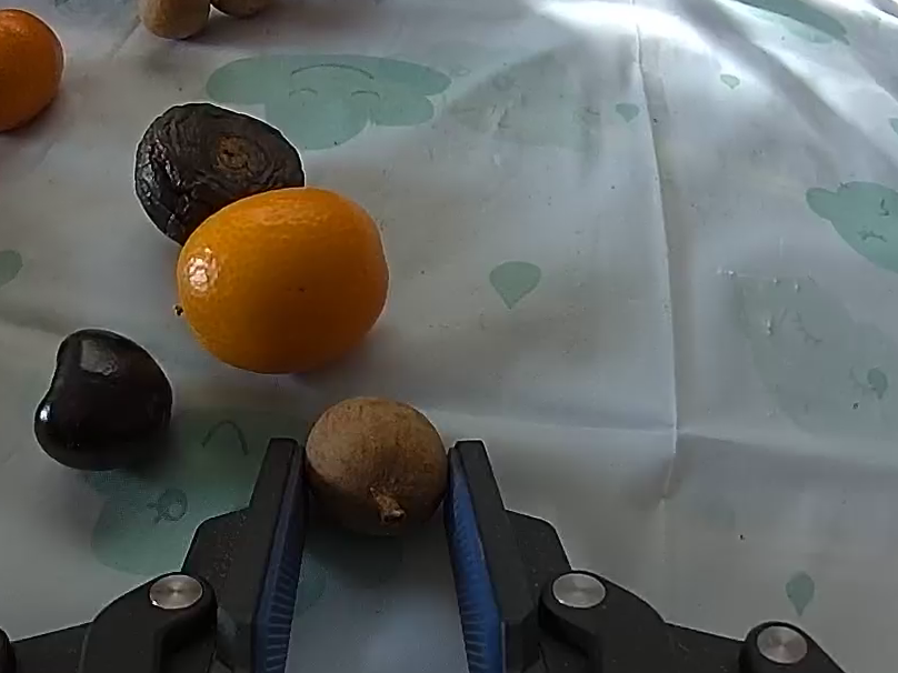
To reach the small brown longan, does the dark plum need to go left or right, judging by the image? right
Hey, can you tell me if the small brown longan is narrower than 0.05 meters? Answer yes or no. yes
